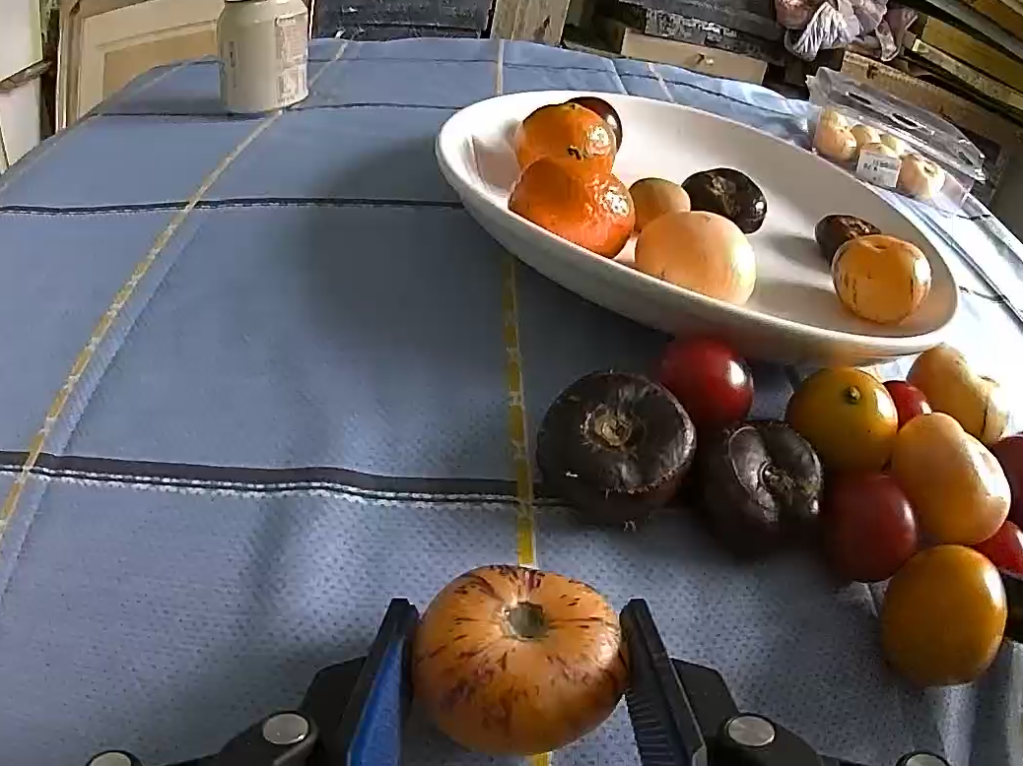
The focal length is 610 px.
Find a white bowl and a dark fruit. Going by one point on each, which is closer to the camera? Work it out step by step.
White bowl: at (810, 188), depth ≈ 31.5 cm
Dark fruit: at (618, 442), depth ≈ 15.6 cm
Compare the depths: 15.6 < 31.5
Closer: dark fruit
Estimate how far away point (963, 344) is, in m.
0.267
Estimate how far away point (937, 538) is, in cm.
14.5
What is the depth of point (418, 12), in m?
1.050
